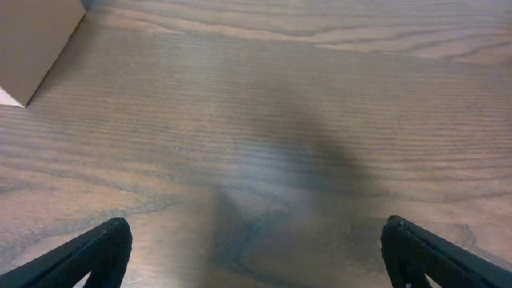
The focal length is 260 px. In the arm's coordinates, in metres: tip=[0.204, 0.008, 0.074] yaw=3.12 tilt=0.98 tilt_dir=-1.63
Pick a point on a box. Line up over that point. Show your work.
Box: pixel (36, 40)
Where the gripper would land: (245, 266)
Offset right in the image ~ -0.188 m
Offset up in the image ~ 0.172 m
Image right, in the arm's axes = (cos(yaw), sin(yaw)) = (cos(3.12), sin(3.12)) = (-1.000, 0.022)
Image up, in the arm's axes = (-sin(yaw), cos(yaw)) = (-0.022, -1.000)
Move = offset right * image right + offset up * image up = -0.188 * (-1.000, 0.022) + 0.172 * (-0.022, -1.000) = (0.184, -0.176) m
Target = tip + move = (0.204, 0.008) + (0.184, -0.176) = (0.388, -0.168) m
Length of the move = sqrt(0.184**2 + (-0.176)**2) = 0.255 m
Lined up already (within 0.02 m)? 0.255 >= 0.02, so no
